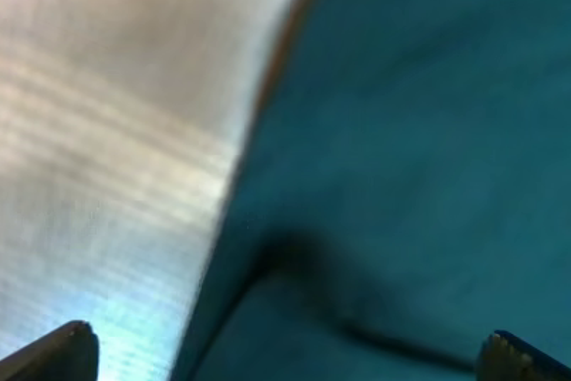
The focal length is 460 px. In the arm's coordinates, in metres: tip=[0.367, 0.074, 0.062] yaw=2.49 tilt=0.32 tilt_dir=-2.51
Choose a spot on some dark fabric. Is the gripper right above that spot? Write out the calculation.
Dark fabric: pixel (496, 147)
Where the gripper would land: (270, 252)
Offset right in the picture ≈ 0.079 m
Offset up in the picture ≈ 0.037 m
Picture right, in the arm's axes = (cos(yaw), sin(yaw)) = (cos(2.49), sin(2.49)) = (-0.795, 0.606)
Picture up, in the arm's axes = (-sin(yaw), cos(yaw)) = (-0.606, -0.795)
Move = offset right × picture right + offset up × picture up = 0.079 × (-0.795, 0.606) + 0.037 × (-0.606, -0.795) = (-0.085, 0.018) m
New position = tip + move = (0.367, 0.074) + (-0.085, 0.018) = (0.282, 0.092) m
Distance to move = √((-0.085)² + 0.018²) = 0.087 m
Lined up (within 0.02 m)? 0.087 ≥ 0.02, so no
